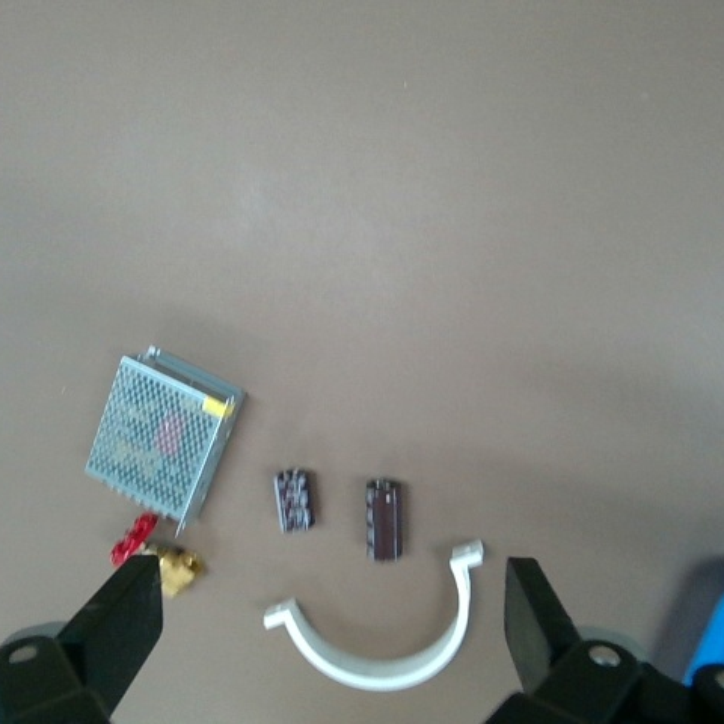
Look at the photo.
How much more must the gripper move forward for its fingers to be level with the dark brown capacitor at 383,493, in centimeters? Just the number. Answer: 30.2
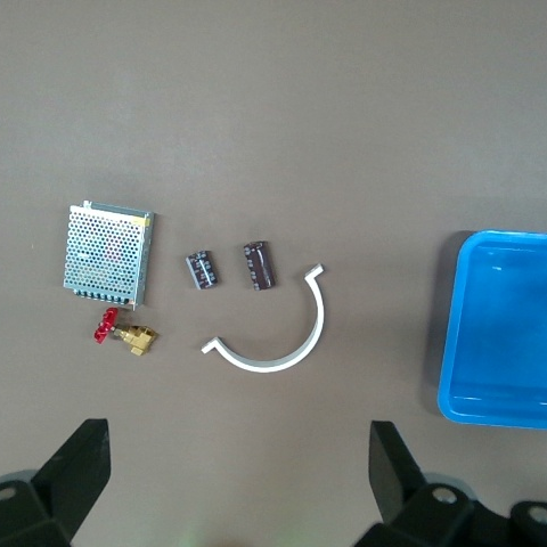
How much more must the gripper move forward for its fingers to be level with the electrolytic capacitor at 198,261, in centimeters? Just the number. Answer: 42.3
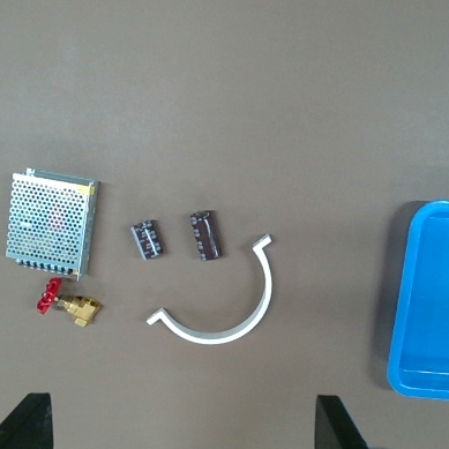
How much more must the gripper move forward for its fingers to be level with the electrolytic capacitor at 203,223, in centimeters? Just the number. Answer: 41.6
